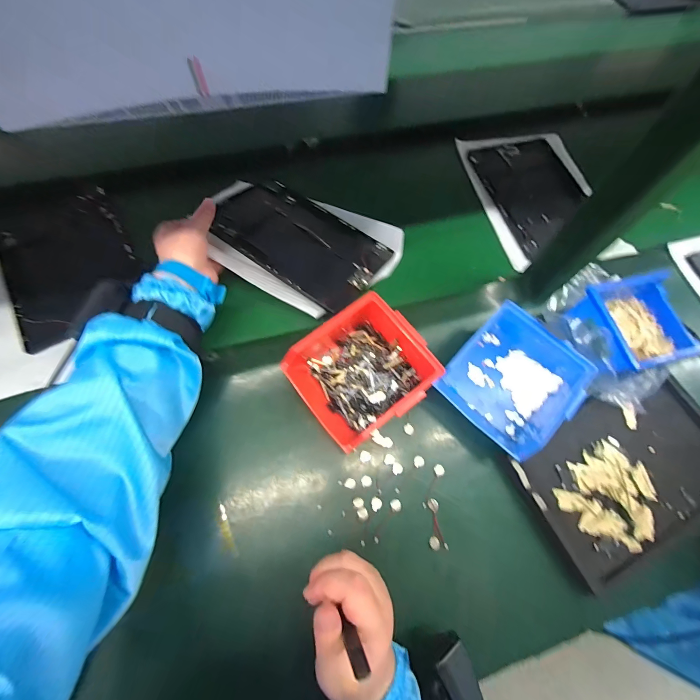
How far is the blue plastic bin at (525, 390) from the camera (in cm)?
37.7
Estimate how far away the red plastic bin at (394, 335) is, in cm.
37.0
